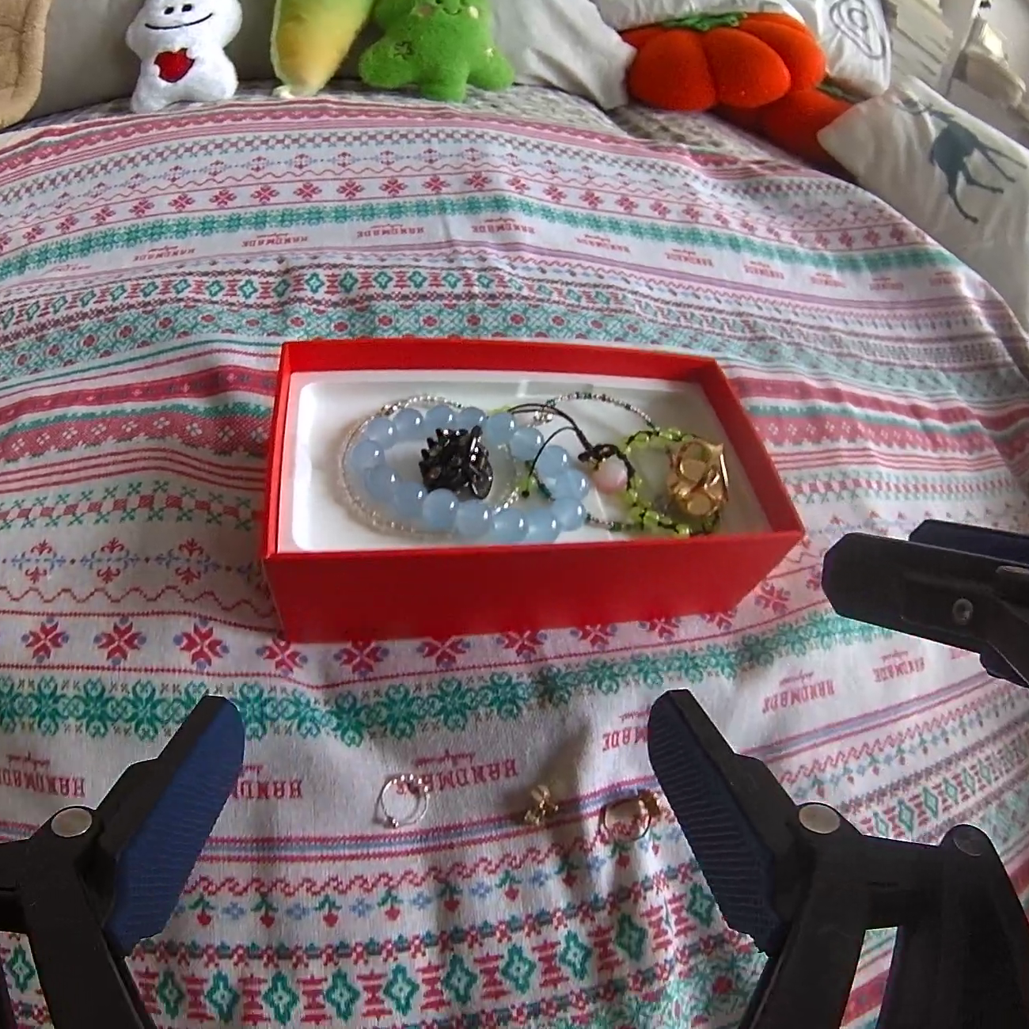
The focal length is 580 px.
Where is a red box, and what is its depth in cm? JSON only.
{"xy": [513, 582], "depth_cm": 17.8}
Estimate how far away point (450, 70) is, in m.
0.466
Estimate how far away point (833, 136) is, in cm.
52.2
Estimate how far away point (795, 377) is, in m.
0.303
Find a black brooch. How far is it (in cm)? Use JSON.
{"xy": [453, 468], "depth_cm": 18.8}
